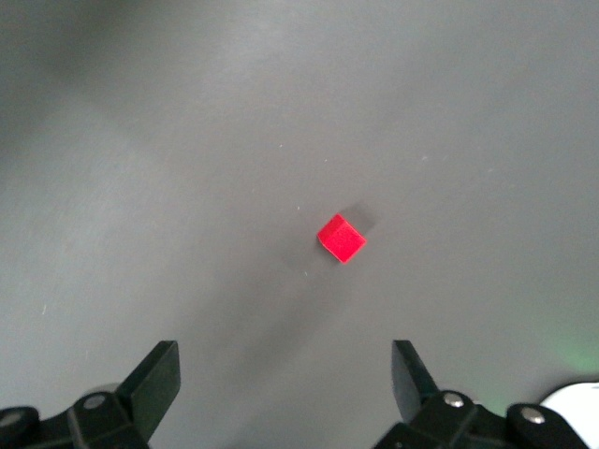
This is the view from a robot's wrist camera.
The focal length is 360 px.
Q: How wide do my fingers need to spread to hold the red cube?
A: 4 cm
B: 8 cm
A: A
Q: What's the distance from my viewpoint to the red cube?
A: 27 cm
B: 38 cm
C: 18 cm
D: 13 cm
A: B
